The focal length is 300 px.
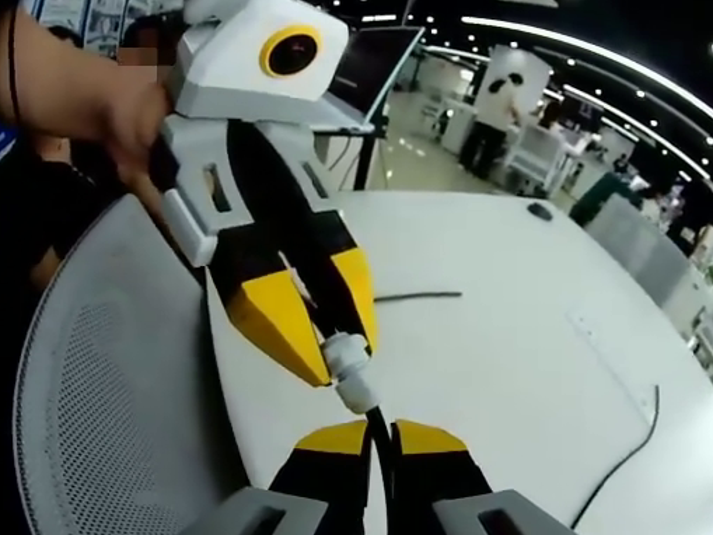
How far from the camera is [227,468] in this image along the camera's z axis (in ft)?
0.71

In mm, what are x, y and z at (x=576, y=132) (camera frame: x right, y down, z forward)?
(2589, -1658, 2543)

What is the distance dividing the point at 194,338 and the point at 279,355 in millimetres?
262

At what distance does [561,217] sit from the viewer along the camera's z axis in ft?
3.00

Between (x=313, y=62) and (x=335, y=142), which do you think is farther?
(x=335, y=142)

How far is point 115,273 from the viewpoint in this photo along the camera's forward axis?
0.20 m

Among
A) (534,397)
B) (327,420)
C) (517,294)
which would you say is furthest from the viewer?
(517,294)

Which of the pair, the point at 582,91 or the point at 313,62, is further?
the point at 582,91

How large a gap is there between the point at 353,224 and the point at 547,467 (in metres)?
0.49

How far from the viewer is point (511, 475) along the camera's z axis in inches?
9.15

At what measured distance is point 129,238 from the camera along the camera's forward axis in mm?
233

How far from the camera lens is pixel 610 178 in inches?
67.56

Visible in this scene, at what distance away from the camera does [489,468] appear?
240mm

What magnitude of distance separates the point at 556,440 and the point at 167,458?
17.02 inches

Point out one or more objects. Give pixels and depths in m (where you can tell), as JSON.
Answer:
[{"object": "thin black cable", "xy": [388, 482]}, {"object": "gland", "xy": [346, 357], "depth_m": 0.107}]

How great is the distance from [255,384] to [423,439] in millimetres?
243

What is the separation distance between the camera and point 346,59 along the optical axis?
0.66m

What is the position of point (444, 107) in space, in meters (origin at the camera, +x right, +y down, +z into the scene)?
(1.283, -2.409, 3.823)
